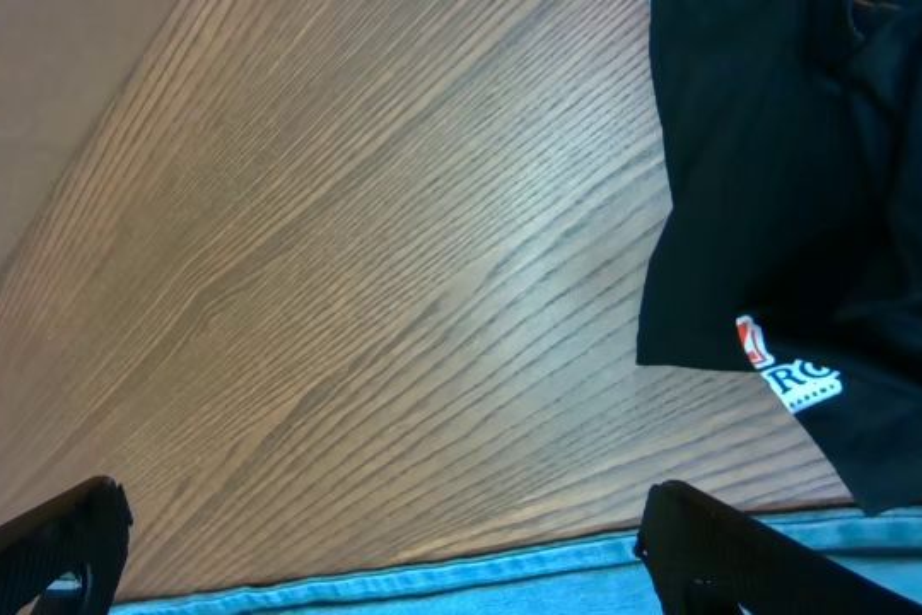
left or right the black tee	right
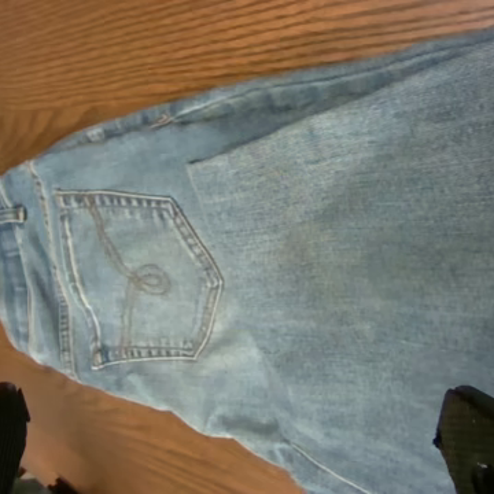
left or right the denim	right
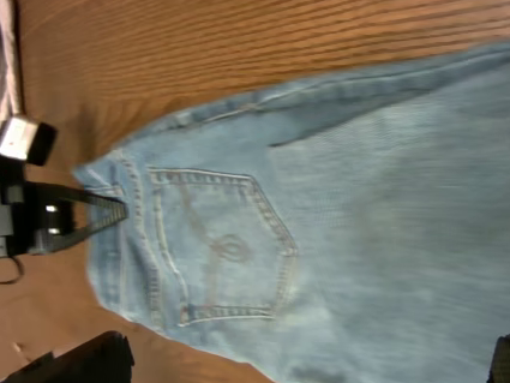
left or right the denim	right
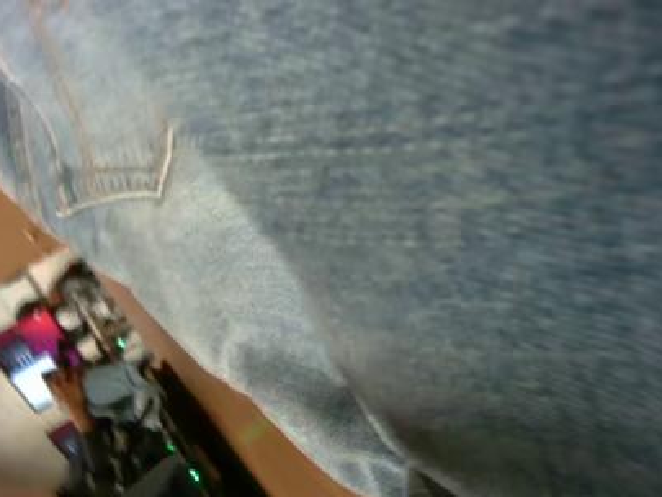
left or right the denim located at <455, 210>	right
